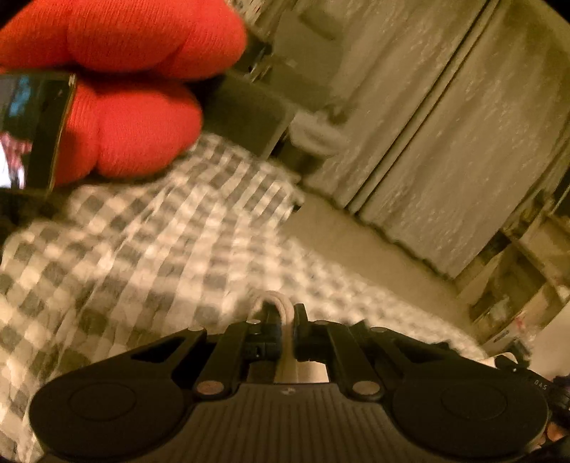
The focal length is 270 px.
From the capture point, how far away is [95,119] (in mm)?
177

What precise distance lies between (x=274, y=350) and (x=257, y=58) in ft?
4.849

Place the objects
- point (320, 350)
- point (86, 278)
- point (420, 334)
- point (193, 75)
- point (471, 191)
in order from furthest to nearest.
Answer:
point (471, 191) > point (420, 334) > point (193, 75) > point (86, 278) > point (320, 350)

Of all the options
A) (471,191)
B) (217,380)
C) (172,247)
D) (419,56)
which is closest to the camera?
(217,380)

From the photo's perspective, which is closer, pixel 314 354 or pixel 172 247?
pixel 314 354

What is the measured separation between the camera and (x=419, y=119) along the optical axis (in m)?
1.445

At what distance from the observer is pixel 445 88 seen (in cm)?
131.3

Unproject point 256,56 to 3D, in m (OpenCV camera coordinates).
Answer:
(-0.171, -1.039, 1.170)

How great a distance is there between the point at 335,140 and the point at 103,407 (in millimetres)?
1313

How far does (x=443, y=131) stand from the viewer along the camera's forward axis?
1.481m

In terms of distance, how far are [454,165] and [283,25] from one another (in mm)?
1455

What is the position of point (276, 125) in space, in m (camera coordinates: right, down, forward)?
(-0.020, -0.218, 0.440)

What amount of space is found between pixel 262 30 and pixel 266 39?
1.278ft

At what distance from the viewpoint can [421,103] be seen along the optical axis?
1.415 meters

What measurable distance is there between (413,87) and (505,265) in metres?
1.692

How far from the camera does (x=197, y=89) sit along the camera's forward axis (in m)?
0.385

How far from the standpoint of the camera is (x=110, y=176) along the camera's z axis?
221 millimetres

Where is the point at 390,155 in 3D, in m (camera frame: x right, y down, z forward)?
(0.693, -0.619, 1.614)

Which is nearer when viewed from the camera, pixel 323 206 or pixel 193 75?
pixel 193 75

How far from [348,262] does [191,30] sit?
1274 millimetres

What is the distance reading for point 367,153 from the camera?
1.656 meters

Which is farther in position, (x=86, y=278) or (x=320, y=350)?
(x=86, y=278)

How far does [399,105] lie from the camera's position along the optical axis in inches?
57.54
